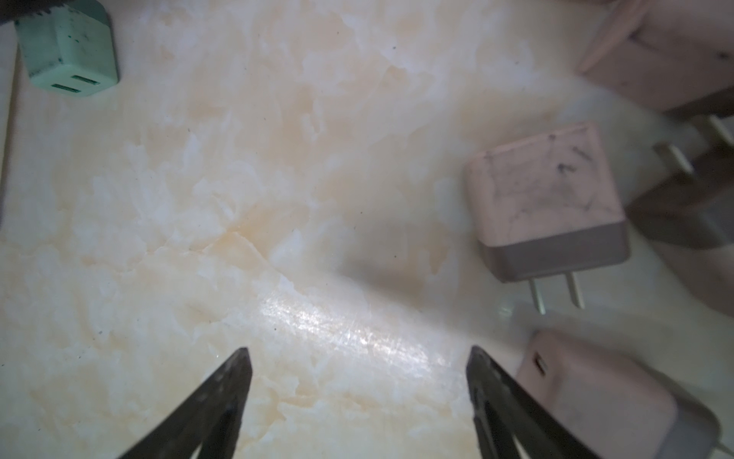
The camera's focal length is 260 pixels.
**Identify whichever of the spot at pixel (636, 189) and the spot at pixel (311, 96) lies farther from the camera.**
spot at pixel (311, 96)

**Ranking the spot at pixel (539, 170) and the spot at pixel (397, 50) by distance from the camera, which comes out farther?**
spot at pixel (397, 50)

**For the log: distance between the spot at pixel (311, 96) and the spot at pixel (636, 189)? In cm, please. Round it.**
15

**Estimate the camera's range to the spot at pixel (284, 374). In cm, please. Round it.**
15

